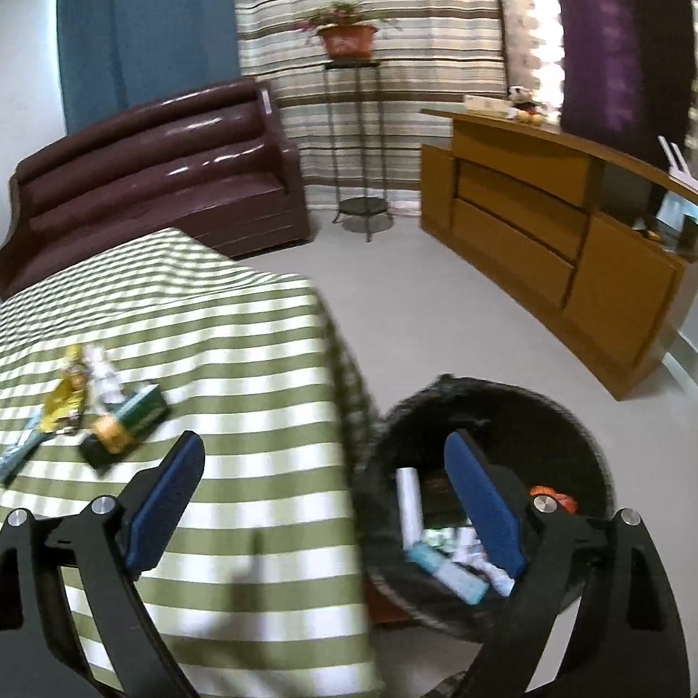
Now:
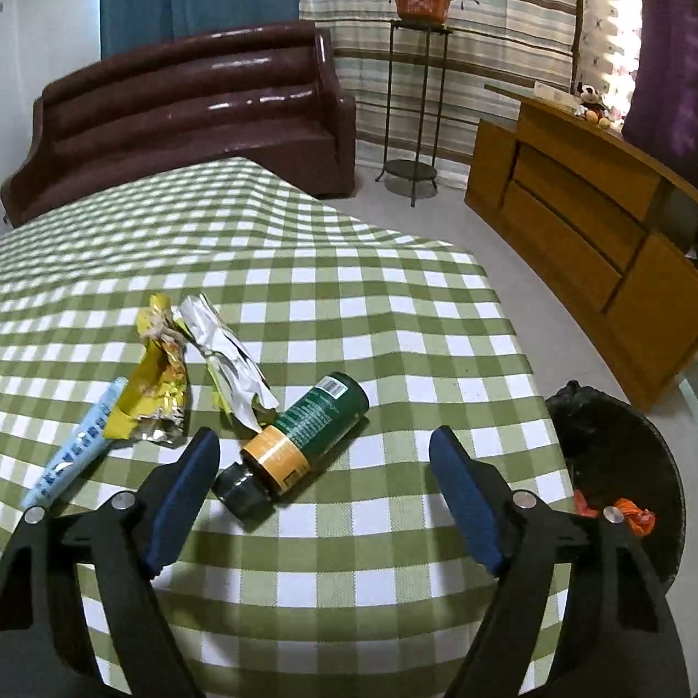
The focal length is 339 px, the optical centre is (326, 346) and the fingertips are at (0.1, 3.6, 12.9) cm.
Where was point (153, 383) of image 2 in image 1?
[65, 399]
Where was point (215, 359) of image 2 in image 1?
[94, 380]
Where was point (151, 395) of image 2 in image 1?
[63, 406]
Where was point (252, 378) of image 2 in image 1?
[109, 389]
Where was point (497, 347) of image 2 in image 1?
[292, 350]
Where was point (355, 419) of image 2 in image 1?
[161, 409]
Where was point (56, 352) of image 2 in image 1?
[21, 390]
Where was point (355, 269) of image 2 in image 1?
[201, 311]
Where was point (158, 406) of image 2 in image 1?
[66, 411]
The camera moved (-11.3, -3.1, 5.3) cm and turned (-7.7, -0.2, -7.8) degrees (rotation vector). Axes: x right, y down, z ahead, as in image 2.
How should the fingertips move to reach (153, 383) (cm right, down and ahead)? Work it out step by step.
Match in image 1: (65, 399)
Lens distortion: too large to triangulate
Depth by eye ≈ 14.2 cm
Right of the camera ≈ -8.0 cm
Down from the camera ≈ 1.7 cm
Offset = (right, down, depth) - fingertips = (-8.0, 1.7, 14.2) - (0.1, 3.6, 12.9) = (-8.1, -1.9, 1.3) cm
Is that point where the fingertips would close? no
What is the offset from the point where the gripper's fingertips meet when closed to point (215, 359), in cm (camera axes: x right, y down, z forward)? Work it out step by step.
Match in image 1: (94, 380)
Lens distortion: too large to triangulate
Depth by eye ≈ 14.5 cm
Right of the camera ≈ -4.9 cm
Down from the camera ≈ 0.6 cm
Offset = (right, down, depth) - fingertips = (-4.9, 0.6, 14.5) - (0.1, 3.6, 12.9) = (-5.0, -3.0, 1.6) cm
Is that point where the fingertips would close? no
